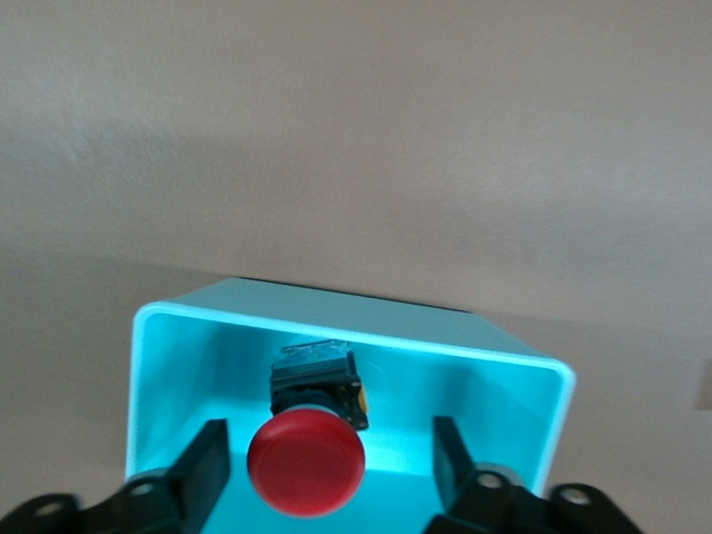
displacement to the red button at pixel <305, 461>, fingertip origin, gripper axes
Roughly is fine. The red button at pixel <305, 461> is 1 cm left, 0 cm down and 2 cm back.
